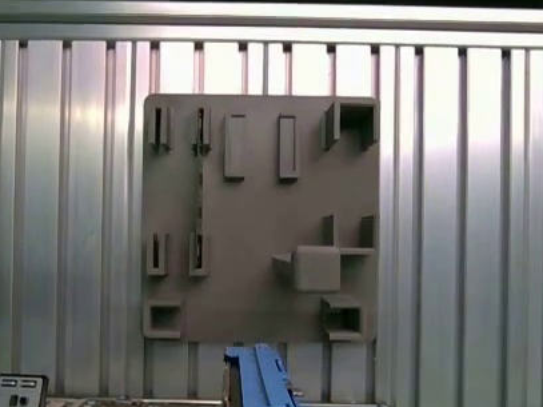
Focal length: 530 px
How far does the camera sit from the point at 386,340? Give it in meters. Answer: 0.473 meters.
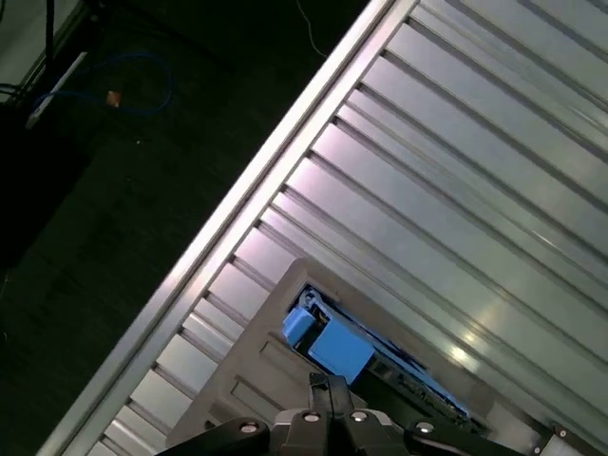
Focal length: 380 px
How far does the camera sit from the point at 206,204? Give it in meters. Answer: 1.136 meters.
